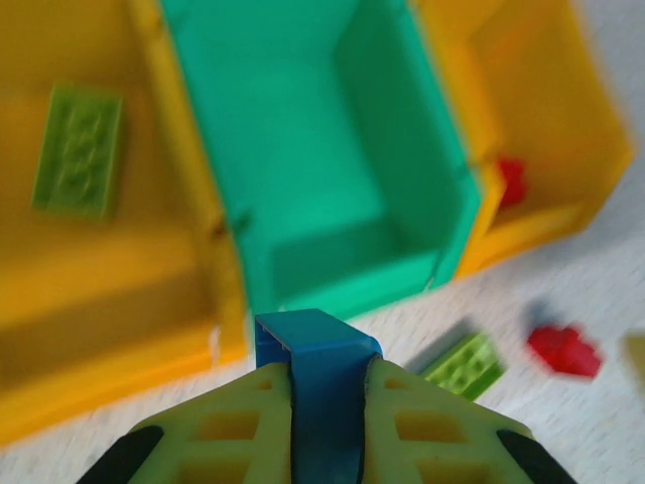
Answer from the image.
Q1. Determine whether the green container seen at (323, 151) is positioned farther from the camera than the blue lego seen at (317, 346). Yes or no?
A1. Yes.

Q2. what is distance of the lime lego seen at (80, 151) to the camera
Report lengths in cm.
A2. ~19.4 centimetres.

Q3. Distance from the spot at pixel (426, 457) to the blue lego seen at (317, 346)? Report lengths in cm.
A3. ~2.8 centimetres.

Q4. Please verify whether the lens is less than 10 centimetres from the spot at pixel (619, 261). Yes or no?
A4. No.

